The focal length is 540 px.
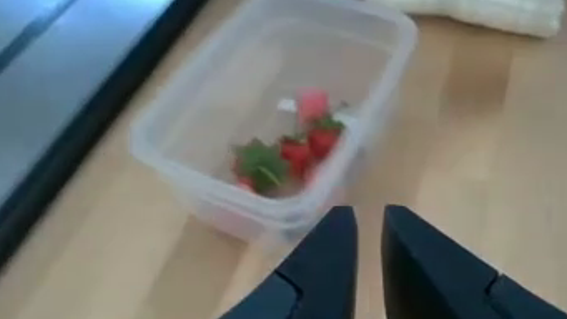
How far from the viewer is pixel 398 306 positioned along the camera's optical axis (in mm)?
88

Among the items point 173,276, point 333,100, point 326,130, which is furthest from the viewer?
point 333,100

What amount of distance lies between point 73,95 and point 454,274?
178.6 centimetres

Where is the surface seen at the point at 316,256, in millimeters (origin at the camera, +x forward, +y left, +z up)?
(81, -5, -14)

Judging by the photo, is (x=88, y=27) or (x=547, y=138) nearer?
(x=547, y=138)

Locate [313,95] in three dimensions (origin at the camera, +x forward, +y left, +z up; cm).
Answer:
(40.9, -2.3, 4.9)

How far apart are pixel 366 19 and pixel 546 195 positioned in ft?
0.554

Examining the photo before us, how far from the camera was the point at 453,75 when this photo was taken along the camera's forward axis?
42.5 centimetres

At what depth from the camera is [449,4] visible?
0.438 metres

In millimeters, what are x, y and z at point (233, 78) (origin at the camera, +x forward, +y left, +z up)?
(384, 35, 57)

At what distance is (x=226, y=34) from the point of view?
0.357 metres

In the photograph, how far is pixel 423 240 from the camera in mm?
88

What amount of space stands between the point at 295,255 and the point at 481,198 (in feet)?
0.982

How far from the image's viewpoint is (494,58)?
430mm

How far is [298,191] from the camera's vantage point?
0.368 metres

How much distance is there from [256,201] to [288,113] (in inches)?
6.04

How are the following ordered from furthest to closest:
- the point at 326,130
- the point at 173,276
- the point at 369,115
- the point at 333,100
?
the point at 333,100 > the point at 326,130 > the point at 173,276 > the point at 369,115

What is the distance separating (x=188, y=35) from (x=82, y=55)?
1.467 metres

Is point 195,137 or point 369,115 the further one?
point 195,137

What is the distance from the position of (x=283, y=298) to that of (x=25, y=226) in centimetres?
35.2

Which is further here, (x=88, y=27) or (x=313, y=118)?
(x=88, y=27)

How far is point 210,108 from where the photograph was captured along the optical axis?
0.372 m

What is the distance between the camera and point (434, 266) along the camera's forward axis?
7.7cm
